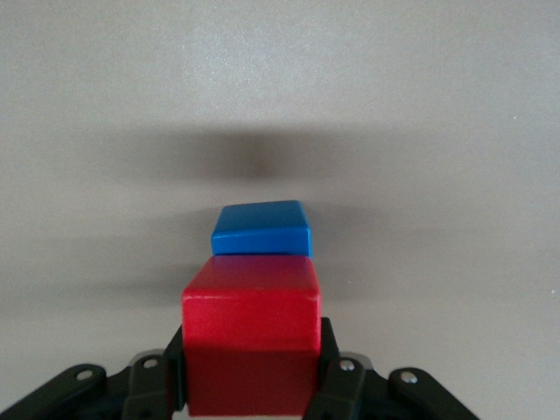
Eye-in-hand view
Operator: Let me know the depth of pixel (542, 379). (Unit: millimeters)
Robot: Somewhere near 267 millimeters.
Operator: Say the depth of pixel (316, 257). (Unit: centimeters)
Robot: It's 22.6 centimeters away.
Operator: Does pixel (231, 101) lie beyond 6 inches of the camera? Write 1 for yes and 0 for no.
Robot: 1
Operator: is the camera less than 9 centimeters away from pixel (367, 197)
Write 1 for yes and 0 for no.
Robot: 0
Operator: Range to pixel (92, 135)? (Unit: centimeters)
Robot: Close to 19.6 centimeters.
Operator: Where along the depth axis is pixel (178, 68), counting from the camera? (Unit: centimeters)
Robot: Close to 18.8 centimeters.
